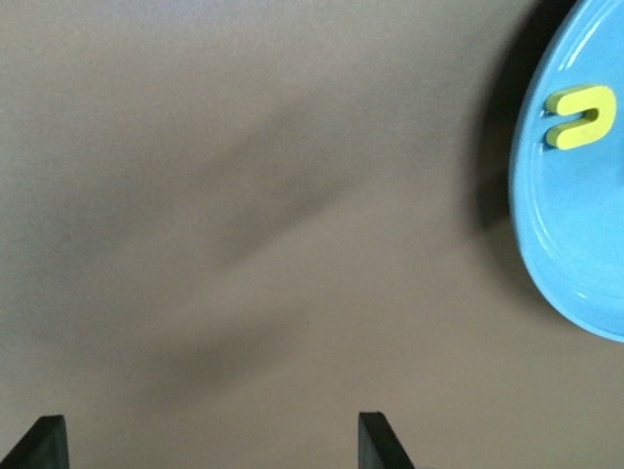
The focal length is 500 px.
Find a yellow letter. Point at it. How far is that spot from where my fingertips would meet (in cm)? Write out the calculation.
Where the fingertips would meet: at (214, 421), depth ~ 16.4 cm
Yellow letter: at (604, 107), depth ~ 19.7 cm
Ahead = object depth - fingertip depth = 19.7 - 16.4 = 3.3 cm
Right of the fingertips ~ 15.5 cm
Down from the fingertips ~ -11.3 cm
Distance = sqrt(ahead**2 + right**2 + down**2) = sqrt(3.3**2 + 15.5**2 + (-11.3)**2) = 19.5 cm
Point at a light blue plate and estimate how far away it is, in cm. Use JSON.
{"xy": [602, 252], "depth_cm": 23.1}
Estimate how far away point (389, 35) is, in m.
0.191
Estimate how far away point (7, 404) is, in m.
0.251
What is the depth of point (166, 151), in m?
0.204
